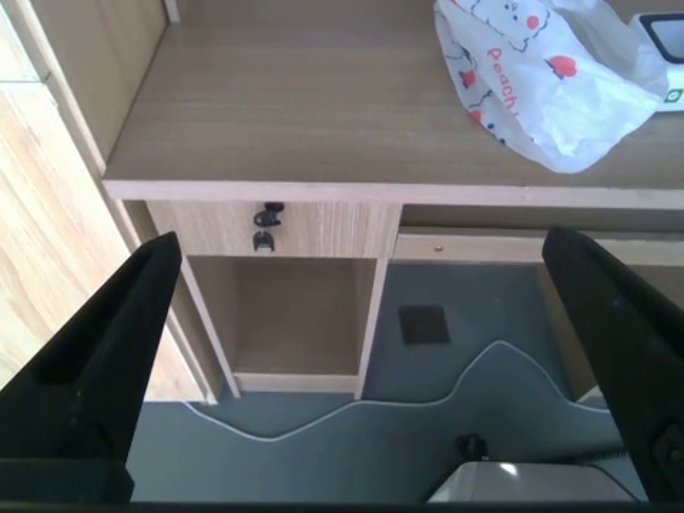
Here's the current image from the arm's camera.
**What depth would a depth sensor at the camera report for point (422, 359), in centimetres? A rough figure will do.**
About 114 cm.

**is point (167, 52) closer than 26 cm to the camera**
No.

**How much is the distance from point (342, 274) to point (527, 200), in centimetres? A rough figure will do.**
About 65 cm.

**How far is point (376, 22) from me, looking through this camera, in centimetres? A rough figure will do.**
About 71 cm.

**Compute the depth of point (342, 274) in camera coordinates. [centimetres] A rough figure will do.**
About 113 cm.

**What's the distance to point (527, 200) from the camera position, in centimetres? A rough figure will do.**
About 52 cm.

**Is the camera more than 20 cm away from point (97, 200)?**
Yes.

